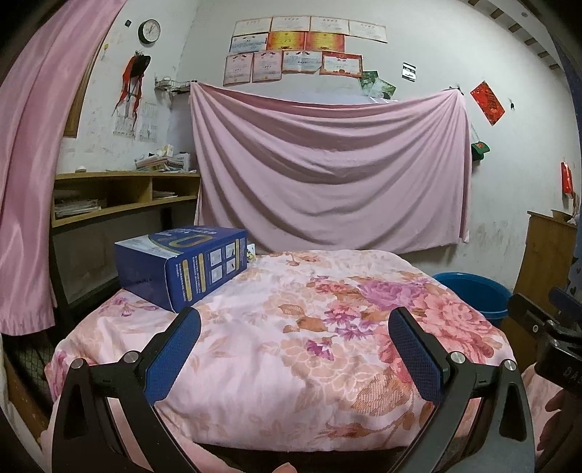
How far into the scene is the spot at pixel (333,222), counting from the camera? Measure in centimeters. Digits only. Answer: 128.9
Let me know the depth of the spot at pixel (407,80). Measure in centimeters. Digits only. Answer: 106.7
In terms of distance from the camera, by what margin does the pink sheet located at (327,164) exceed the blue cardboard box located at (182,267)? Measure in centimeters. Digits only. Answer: 97.6
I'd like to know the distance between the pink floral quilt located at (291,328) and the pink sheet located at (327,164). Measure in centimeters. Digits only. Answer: 115.5
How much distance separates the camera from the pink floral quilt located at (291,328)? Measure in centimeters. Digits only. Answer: 23.2
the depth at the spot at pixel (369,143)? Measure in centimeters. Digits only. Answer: 118.1
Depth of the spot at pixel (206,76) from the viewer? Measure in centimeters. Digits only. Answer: 118.6
